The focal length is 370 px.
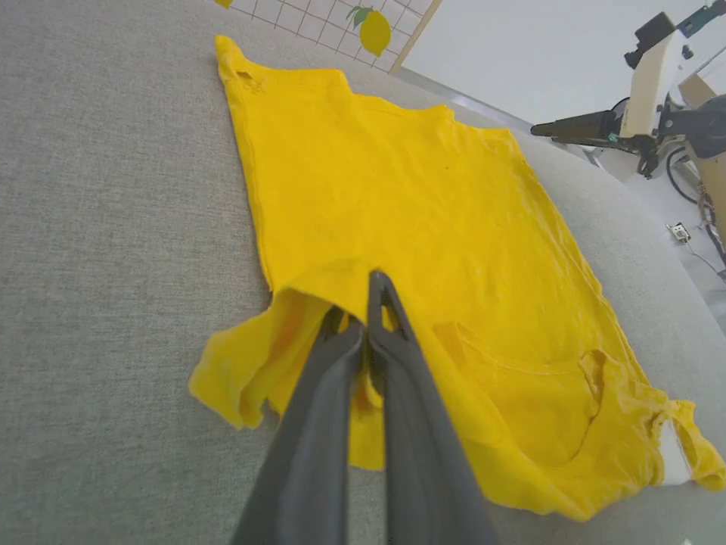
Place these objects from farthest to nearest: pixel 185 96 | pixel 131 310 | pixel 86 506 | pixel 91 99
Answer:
pixel 185 96 > pixel 91 99 > pixel 131 310 > pixel 86 506

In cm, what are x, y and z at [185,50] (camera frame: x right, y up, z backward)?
(-12.4, 15.6, -24.6)

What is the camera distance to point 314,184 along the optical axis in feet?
0.776

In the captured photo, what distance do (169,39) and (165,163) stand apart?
0.385ft

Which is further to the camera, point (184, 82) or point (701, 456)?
point (701, 456)

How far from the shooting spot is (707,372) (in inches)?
17.42

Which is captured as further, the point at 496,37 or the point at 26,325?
the point at 496,37

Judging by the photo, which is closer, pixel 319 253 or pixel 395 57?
pixel 319 253

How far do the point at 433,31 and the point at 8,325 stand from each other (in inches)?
46.28

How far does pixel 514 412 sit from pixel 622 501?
0.114 meters

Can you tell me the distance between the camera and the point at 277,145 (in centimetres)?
23.8

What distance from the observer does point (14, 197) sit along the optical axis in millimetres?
151

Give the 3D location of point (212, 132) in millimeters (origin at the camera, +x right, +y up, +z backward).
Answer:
(-93, 87, -221)

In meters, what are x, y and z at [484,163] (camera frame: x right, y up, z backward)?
(0.118, 0.106, -0.359)

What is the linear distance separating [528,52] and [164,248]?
52.05 inches

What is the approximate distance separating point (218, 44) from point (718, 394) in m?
0.629

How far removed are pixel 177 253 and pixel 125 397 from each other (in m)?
0.068

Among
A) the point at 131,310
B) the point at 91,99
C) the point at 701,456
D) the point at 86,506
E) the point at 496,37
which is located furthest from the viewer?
the point at 496,37

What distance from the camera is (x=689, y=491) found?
11.73 inches

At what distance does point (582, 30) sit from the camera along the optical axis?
108.9cm

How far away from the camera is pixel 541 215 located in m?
0.368

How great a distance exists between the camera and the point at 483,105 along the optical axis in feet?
4.242

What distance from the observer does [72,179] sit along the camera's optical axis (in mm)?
166
